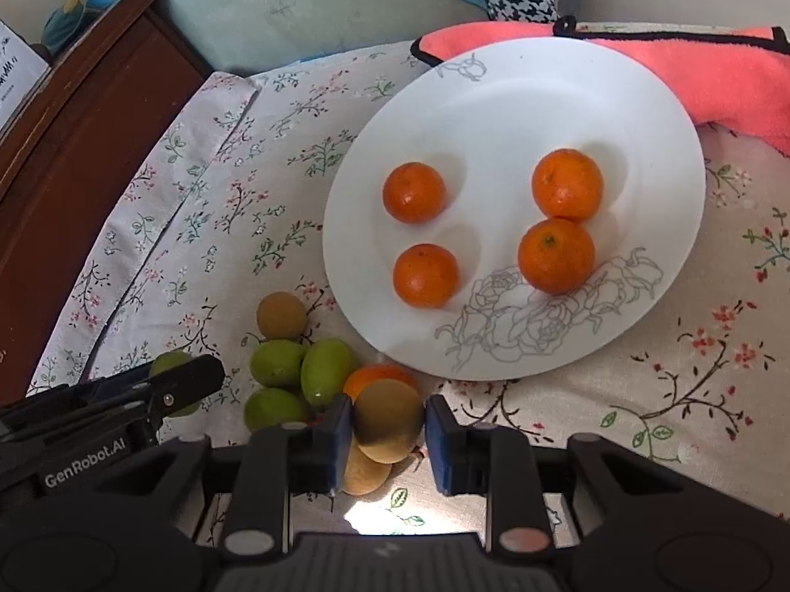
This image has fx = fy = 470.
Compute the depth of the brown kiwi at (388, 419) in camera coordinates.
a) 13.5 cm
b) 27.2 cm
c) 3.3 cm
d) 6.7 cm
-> a)
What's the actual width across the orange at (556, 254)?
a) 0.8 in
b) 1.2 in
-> b)
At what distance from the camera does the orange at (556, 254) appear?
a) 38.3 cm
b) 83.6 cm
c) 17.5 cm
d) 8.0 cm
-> c)
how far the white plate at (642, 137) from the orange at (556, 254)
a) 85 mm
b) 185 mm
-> a)
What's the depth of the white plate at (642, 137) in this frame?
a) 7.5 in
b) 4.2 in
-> a)
